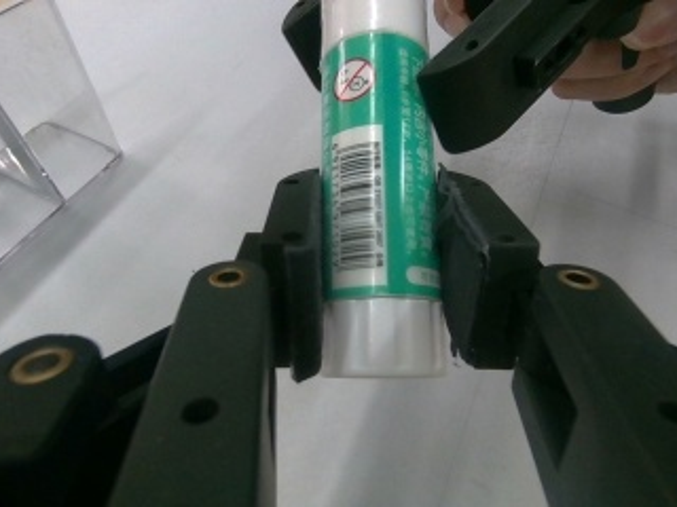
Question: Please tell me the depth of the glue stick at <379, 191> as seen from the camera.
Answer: 0.096 metres

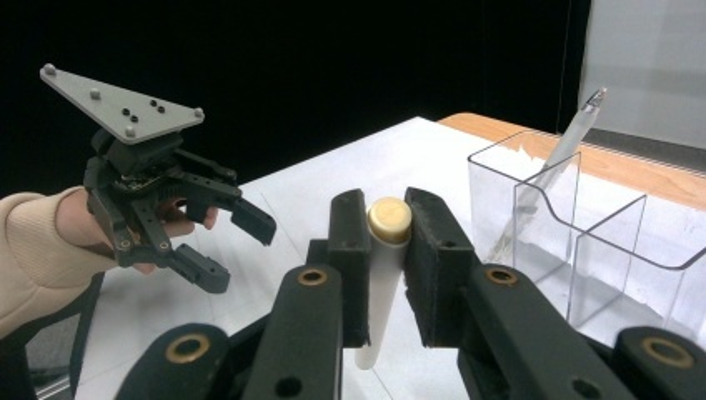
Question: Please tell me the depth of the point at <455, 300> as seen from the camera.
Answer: 0.077 metres

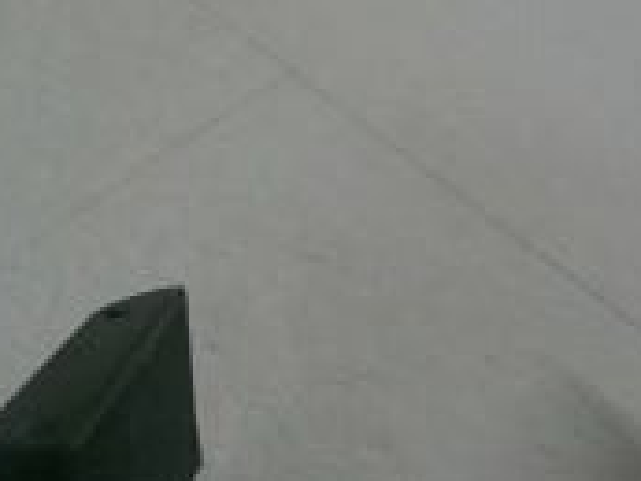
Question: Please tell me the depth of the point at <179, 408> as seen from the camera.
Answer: 0.088 metres

